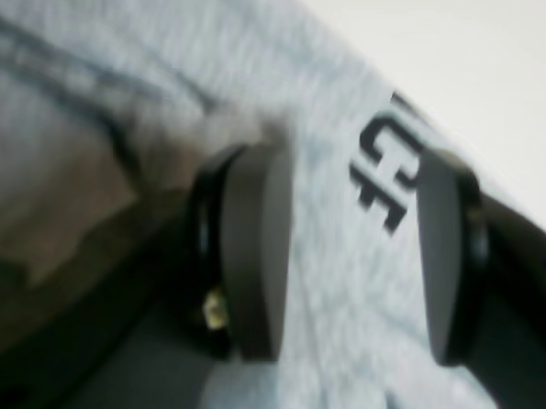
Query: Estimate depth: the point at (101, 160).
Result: 18.2 centimeters
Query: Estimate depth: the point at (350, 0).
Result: 20.3 centimeters
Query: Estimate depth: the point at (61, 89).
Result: 18.2 centimeters
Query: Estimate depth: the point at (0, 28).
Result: 18.0 centimeters
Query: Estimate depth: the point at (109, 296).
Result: 7.9 centimeters
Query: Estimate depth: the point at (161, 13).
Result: 19.0 centimeters
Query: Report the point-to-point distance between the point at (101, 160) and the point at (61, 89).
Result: 2.6 centimeters
